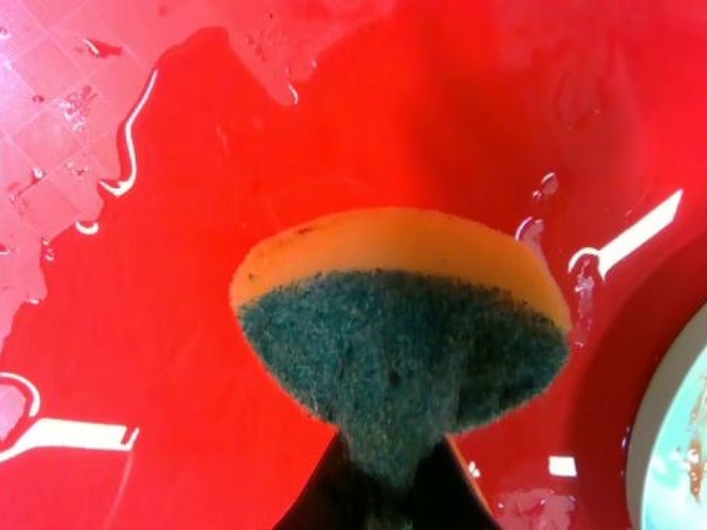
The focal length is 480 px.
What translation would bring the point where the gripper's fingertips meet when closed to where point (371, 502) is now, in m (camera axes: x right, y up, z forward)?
(-0.004, -0.002, -0.023)

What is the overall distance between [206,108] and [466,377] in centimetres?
10.0

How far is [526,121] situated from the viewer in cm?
14.3

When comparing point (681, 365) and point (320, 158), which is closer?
point (320, 158)

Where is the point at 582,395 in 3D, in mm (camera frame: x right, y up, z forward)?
(85, -48, 170)

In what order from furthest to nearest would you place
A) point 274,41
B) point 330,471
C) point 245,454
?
point 245,454 → point 274,41 → point 330,471

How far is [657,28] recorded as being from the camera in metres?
0.142

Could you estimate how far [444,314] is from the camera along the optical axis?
0.073 meters

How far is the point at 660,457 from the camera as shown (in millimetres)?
179

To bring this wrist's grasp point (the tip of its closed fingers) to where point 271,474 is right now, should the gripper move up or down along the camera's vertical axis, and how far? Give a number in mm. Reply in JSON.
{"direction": "down", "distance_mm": 35}

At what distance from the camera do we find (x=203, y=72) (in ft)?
0.425

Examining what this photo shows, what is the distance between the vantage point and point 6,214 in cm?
13.2

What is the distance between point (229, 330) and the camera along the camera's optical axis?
14.7 centimetres

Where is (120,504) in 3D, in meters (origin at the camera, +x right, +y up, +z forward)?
(-0.073, -0.076, 0.156)

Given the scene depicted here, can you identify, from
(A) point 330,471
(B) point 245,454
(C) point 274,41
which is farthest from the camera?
(B) point 245,454

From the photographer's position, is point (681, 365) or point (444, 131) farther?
point (681, 365)

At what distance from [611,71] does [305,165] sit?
0.328 ft

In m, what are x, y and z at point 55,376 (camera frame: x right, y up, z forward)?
(-0.085, -0.032, 0.143)

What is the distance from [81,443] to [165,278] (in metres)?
0.058

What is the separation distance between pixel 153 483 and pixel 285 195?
101 millimetres

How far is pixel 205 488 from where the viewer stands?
15.8cm

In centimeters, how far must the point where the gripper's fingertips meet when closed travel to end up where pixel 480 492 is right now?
10.2

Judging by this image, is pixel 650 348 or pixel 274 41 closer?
pixel 274 41

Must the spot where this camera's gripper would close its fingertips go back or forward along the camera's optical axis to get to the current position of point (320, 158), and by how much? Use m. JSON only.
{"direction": "forward", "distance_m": 0.044}

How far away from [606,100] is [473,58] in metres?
0.046

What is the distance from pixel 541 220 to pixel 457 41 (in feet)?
0.200

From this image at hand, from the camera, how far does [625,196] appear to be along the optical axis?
0.503ft
